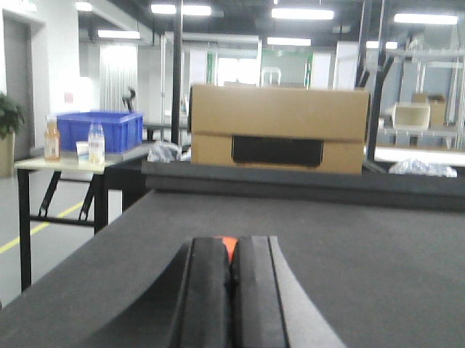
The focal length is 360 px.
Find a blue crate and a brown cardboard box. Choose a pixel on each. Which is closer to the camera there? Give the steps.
Blue crate: pixel (121, 126), depth ≈ 160.6 cm
Brown cardboard box: pixel (272, 115), depth ≈ 94.0 cm
Compare the depths: 94.0 < 160.6
Closer to the camera: brown cardboard box
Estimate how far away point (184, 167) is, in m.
0.958
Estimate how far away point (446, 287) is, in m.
0.524
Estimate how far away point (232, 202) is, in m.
0.897
